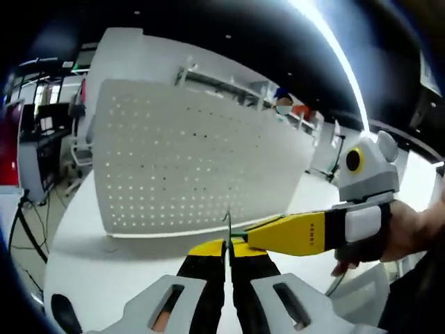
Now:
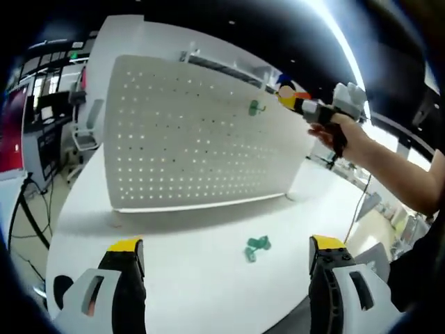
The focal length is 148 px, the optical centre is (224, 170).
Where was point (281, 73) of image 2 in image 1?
[278, 87]
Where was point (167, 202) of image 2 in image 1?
[159, 228]
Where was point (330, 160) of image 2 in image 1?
[330, 172]
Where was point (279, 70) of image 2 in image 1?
[276, 84]
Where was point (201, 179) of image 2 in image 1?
[194, 206]
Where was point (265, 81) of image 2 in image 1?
[262, 95]
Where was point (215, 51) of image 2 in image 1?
[213, 66]
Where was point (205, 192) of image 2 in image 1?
[198, 218]
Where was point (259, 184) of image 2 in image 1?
[255, 208]
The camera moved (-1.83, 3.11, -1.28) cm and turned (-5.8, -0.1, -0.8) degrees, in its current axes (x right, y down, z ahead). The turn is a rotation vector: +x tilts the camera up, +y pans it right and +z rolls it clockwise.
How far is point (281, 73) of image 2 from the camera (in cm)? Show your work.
Same point in image 1: (278, 87)
Lens distortion: too large to triangulate
Depth ≈ 308.1 cm
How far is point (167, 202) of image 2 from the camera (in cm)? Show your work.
Same point in image 1: (159, 228)
Lens distortion: too large to triangulate
Depth ≈ 37.2 cm
